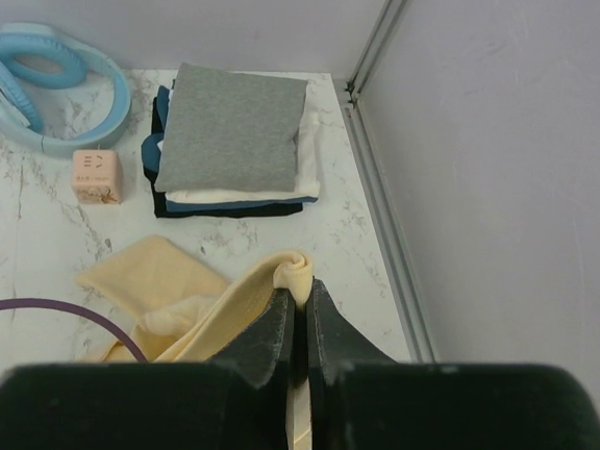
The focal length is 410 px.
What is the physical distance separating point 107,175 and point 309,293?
0.500 m

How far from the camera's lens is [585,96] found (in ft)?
1.264

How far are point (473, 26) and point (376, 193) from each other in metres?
0.299

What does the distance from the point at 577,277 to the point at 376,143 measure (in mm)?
449

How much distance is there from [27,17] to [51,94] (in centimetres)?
10.8

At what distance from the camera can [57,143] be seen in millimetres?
553

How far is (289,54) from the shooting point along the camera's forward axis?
736mm

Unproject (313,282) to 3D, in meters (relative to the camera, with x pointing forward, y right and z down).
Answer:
(0.142, 0.005, 0.020)

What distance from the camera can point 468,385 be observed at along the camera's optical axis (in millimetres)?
33

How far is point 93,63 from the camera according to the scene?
2.077ft

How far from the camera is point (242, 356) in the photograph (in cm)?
8.1

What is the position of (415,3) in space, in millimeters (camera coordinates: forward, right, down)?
(628, 178, -343)

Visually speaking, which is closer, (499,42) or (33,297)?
(499,42)

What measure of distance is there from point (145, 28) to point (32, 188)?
0.292 meters

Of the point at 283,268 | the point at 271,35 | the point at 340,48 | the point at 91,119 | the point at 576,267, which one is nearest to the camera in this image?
the point at 283,268

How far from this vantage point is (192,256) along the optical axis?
58.4cm

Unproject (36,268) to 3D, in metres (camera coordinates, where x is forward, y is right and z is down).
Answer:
(0.532, -0.343, 0.057)

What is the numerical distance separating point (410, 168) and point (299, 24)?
11.96 inches

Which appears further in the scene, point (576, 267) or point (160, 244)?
point (160, 244)

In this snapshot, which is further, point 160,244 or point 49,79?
point 49,79

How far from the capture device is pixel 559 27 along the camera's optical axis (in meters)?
0.404

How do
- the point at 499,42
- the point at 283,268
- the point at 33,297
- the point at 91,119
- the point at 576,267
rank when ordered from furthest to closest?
the point at 91,119, the point at 33,297, the point at 499,42, the point at 576,267, the point at 283,268

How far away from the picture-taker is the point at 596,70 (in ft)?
1.225
